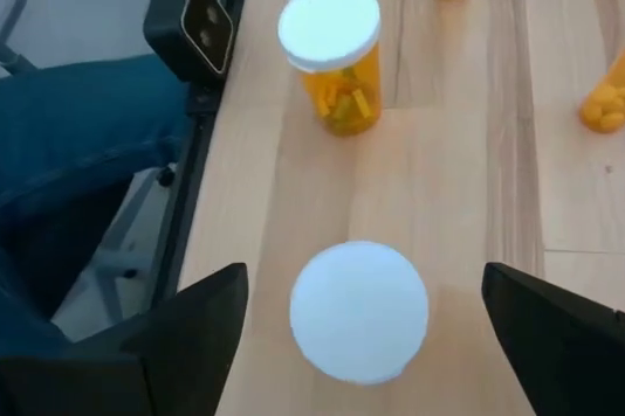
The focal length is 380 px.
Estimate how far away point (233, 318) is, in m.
0.094
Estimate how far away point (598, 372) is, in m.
0.066
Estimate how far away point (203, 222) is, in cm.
21.8
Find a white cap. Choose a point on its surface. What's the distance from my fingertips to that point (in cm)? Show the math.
Where the fingertips would meet: at (365, 277), depth ≈ 10.9 cm
White cap: at (330, 28), depth ≈ 16.1 cm
Forward = object depth - fingertip depth = 16.1 - 10.9 = 5.2 cm
Right of the fingertips ≈ -1.0 cm
Down from the fingertips ≈ -9.7 cm
Distance = √(forward² + right² + down²) = √(5.2² + (-1.0)² + (-9.7)²) = 11.1 cm
